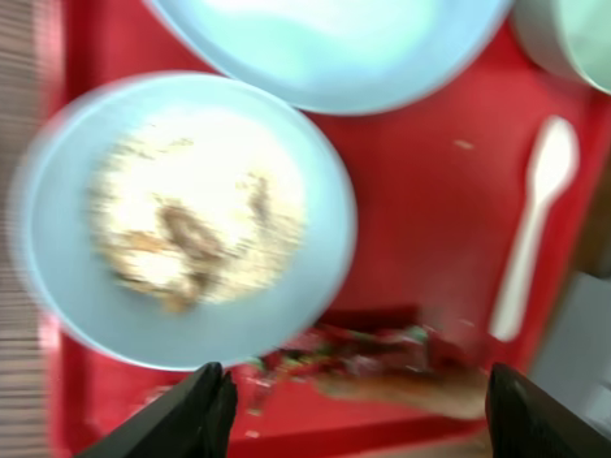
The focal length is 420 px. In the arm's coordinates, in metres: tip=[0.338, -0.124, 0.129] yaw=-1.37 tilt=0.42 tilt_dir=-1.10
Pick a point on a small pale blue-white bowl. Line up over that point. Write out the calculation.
Small pale blue-white bowl: pixel (116, 319)
Spot straight below the gripper: (260, 230)
Error right in the image: about -0.063 m
Error up in the image: about -0.029 m
Image right, in the arm's axes = (cos(yaw), sin(yaw)) = (cos(-1.37), sin(-1.37)) = (0.199, -0.980)
Image up, in the arm's axes = (-sin(yaw), cos(yaw)) = (0.980, 0.199)
Move = error right * image right + error up * image up = -0.063 * (0.199, -0.980) + (-0.029) * (0.980, 0.199) = (-0.041, 0.056) m
Target = tip + move = (0.338, -0.124) + (-0.041, 0.056) = (0.297, -0.068) m
Length of the move = sqrt((-0.041)^2 + 0.056^2) = 0.069 m
Lined up to begin with (within 0.02 m)? 0.069 >= 0.02, so no
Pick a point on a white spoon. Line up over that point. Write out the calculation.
White spoon: pixel (551, 167)
Spot straight below the gripper: (260, 230)
Error right in the image: about 0.189 m
Error up in the image: about 0.015 m
Image right, in the arm's axes = (cos(yaw), sin(yaw)) = (cos(-1.37), sin(-1.37)) = (0.199, -0.980)
Image up, in the arm's axes = (-sin(yaw), cos(yaw)) = (0.980, 0.199)
Move = error right * image right + error up * image up = 0.189 * (0.199, -0.980) + 0.015 * (0.980, 0.199) = (0.052, -0.182) m
Target = tip + move = (0.338, -0.124) + (0.052, -0.182) = (0.390, -0.306) m
Length of the move = sqrt(0.052^2 + (-0.182)^2) = 0.189 m
Lined up to begin with (within 0.02 m)? 0.189 >= 0.02, so no
